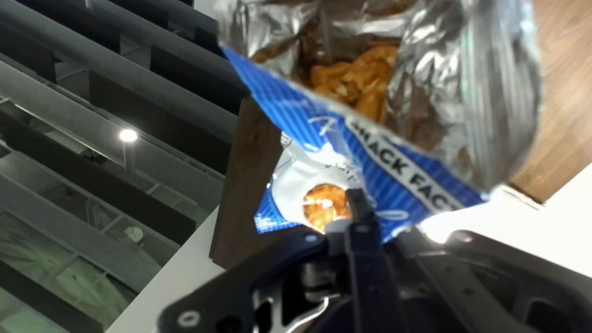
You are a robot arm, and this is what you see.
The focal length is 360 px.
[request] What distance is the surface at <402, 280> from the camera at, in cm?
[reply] Roughly 11.0 centimetres.
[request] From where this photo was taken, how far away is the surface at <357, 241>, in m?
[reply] I'd estimate 0.117 metres.
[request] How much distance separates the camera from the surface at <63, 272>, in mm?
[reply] Maybe 2888 millimetres.
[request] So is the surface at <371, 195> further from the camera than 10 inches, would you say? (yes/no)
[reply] No
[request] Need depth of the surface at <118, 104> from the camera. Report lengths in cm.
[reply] 288.4 centimetres or so.
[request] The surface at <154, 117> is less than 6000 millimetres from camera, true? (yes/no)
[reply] Yes
